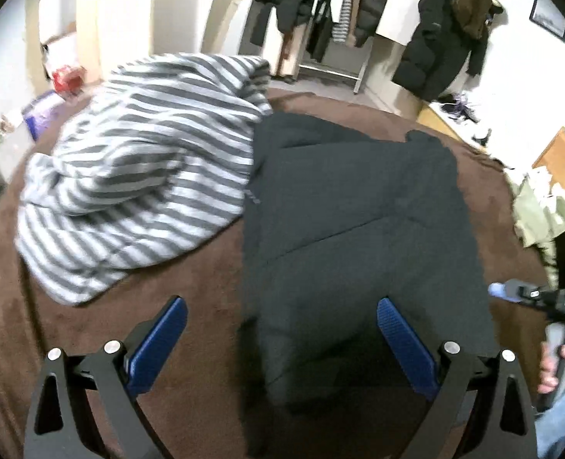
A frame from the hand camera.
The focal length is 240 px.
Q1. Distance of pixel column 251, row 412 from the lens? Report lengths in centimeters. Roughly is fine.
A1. around 15 centimeters

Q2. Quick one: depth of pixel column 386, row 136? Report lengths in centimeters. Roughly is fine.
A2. around 45 centimeters

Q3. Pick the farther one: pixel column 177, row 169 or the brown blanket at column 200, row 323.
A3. pixel column 177, row 169

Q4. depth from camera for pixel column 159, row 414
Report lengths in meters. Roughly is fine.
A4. around 0.13 meters

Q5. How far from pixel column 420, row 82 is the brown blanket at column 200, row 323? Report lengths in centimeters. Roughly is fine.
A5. around 170 centimeters

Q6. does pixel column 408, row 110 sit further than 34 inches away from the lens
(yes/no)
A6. yes

